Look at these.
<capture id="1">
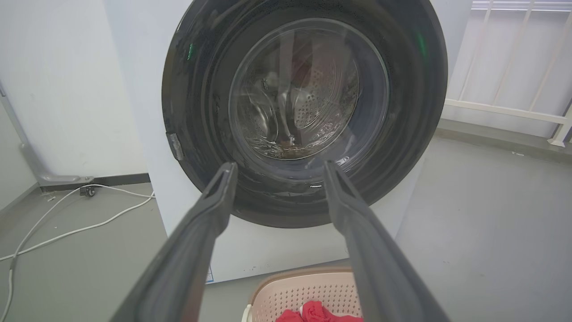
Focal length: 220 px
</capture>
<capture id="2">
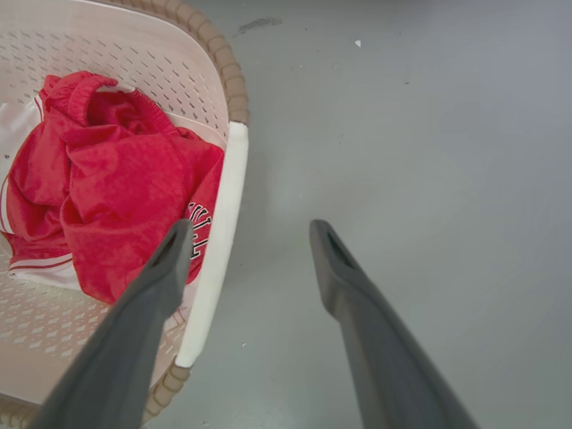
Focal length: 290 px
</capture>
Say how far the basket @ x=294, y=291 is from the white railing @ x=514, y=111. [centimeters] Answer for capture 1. Approx. 180.8cm.
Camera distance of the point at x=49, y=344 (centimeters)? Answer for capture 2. Approx. 19.4cm.
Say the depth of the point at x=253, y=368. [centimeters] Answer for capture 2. Approx. 28.8cm.
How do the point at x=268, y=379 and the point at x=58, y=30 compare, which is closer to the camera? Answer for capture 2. The point at x=58, y=30.
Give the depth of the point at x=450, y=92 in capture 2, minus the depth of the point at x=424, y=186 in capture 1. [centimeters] -73.4cm.
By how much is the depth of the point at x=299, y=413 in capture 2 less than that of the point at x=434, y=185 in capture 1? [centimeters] 75.2cm.
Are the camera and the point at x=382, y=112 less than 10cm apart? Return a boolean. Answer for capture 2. False
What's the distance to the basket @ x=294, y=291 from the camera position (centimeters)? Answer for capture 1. Approx. 49.9cm.
